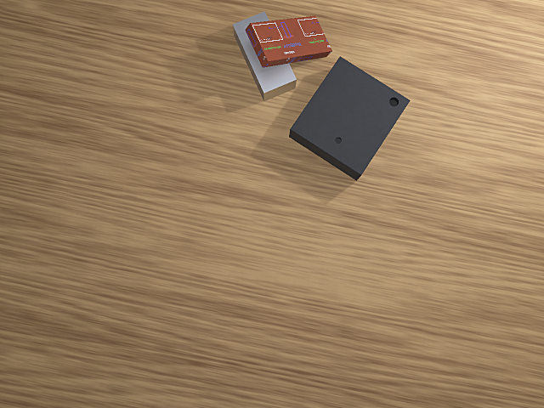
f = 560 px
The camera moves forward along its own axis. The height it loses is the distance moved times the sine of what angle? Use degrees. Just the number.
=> 81
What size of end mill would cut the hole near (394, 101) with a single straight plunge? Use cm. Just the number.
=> 1.6
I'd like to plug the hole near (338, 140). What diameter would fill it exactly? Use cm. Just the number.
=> 1.1
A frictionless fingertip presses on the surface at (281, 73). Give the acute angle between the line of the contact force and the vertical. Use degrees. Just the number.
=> 0
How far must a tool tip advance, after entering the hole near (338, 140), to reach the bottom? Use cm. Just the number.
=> 0.6
